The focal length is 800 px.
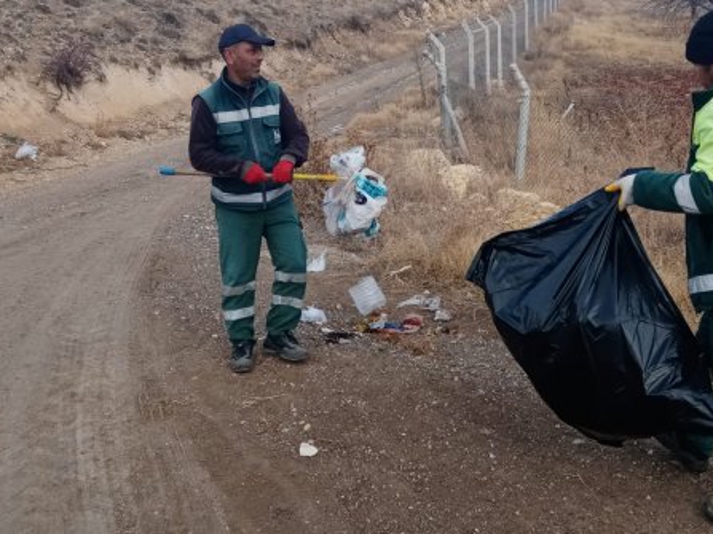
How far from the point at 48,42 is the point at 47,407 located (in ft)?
36.9

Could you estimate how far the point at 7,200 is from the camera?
8.50 meters

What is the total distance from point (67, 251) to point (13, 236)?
0.78 meters

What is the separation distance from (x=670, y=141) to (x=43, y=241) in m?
6.14

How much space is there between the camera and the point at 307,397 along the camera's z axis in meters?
3.99

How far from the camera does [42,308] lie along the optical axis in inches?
209

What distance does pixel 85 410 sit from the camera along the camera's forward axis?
3.92 meters

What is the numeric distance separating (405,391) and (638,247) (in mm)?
1446

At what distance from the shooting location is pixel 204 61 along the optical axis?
55.0 feet

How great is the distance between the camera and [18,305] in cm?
538

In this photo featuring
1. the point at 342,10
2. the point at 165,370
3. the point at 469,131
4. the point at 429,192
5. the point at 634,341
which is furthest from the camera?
the point at 342,10

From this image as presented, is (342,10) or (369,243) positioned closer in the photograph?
(369,243)

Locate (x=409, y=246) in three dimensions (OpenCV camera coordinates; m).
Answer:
(0.39, -0.15, 5.88)

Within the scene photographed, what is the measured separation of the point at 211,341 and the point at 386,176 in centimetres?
356

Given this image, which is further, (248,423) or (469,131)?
(469,131)

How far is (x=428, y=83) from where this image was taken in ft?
51.5

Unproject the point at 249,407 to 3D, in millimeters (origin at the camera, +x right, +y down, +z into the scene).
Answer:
(-519, 682, 3912)

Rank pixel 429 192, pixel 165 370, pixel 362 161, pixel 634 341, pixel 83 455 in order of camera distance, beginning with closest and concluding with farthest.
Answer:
pixel 634 341 → pixel 83 455 → pixel 165 370 → pixel 362 161 → pixel 429 192

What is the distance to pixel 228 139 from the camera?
4.15 meters

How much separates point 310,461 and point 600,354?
131cm

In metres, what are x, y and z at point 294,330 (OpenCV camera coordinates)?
(-0.37, 0.38, 4.80)

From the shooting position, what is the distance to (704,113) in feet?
8.82
